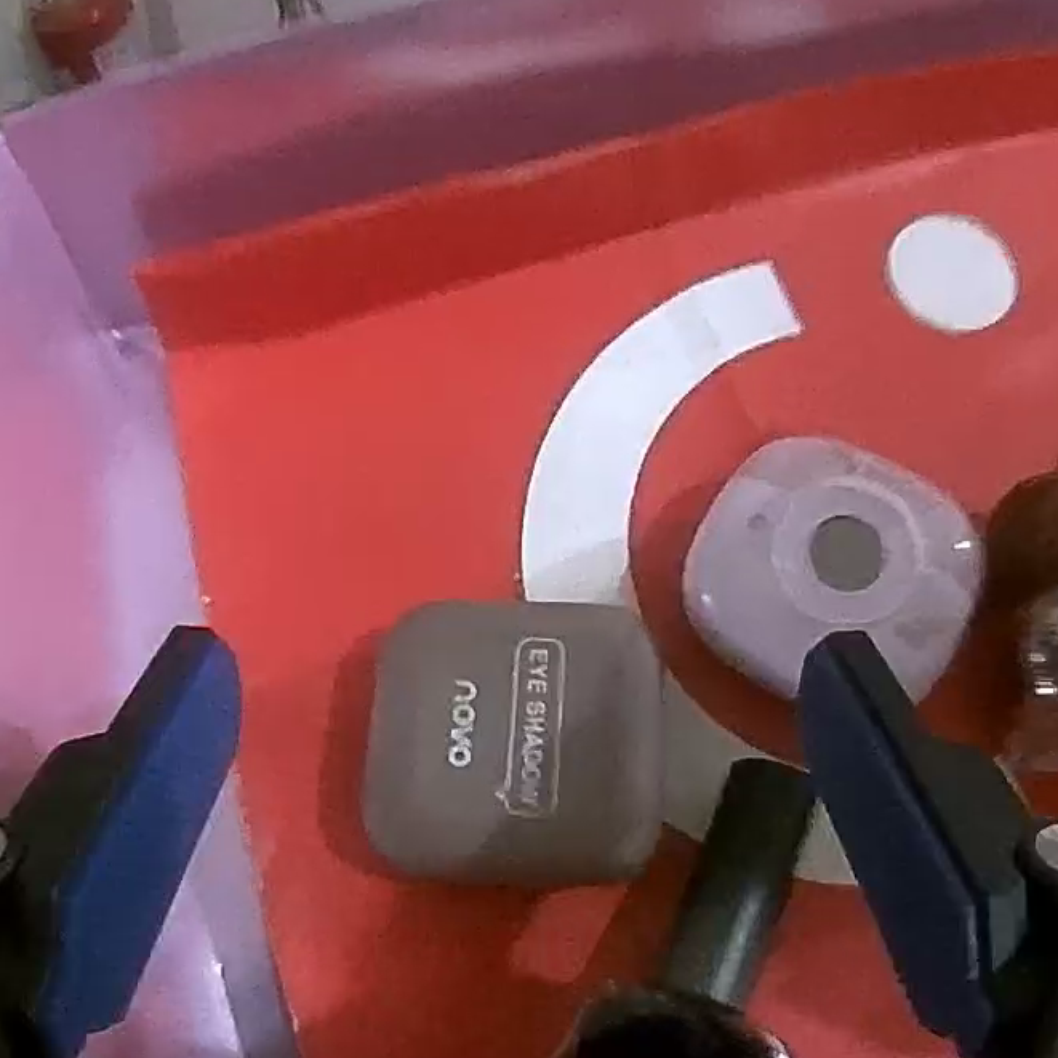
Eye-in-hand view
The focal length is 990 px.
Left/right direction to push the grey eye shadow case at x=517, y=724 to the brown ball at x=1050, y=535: right.
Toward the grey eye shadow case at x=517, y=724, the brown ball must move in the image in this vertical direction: down.
